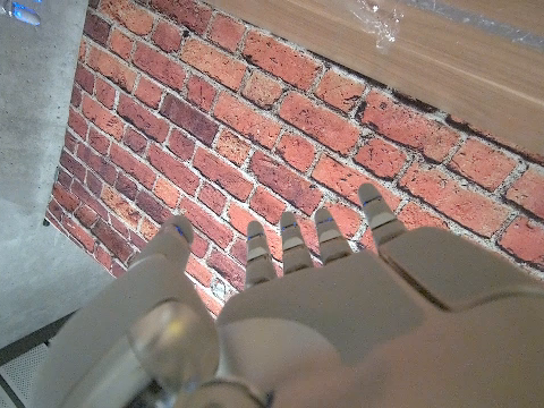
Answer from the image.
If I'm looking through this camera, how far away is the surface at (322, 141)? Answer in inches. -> About 21.7 in.
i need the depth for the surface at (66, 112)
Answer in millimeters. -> About 878 mm.
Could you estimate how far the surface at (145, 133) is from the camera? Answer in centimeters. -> About 70.6 cm.
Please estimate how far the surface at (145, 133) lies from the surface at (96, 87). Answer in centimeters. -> About 22.0 cm.
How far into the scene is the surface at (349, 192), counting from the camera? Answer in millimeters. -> About 547 mm.
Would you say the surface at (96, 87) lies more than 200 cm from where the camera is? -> No.
